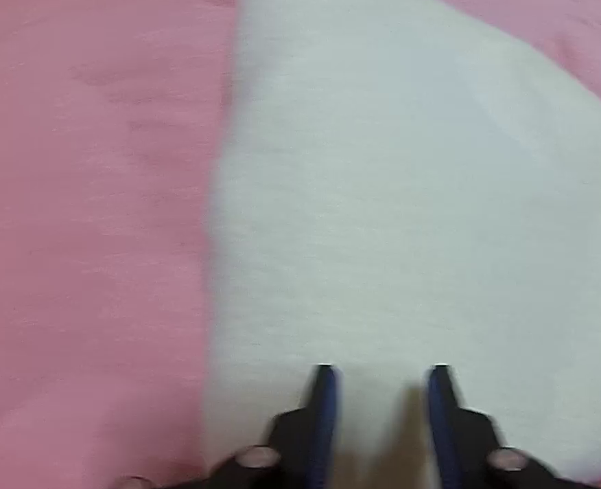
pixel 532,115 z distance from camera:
21.9 cm
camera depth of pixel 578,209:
20.7 cm
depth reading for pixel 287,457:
7.6 cm
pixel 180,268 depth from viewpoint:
22.1 cm
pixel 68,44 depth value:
26.0 cm
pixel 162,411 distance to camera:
19.5 cm
